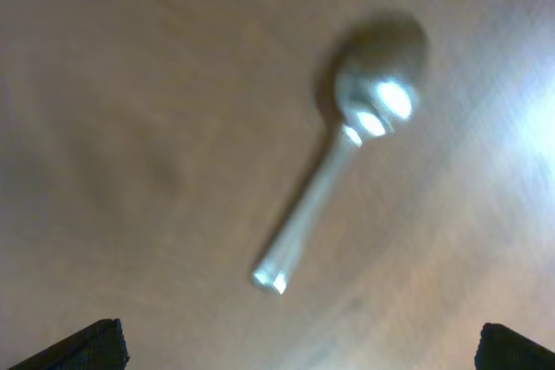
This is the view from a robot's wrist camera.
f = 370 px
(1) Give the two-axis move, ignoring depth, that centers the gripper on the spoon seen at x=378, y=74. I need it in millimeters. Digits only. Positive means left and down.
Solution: (-44, -51)
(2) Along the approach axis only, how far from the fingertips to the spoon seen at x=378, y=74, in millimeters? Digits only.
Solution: 145
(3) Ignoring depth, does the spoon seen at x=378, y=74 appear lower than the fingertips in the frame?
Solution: no
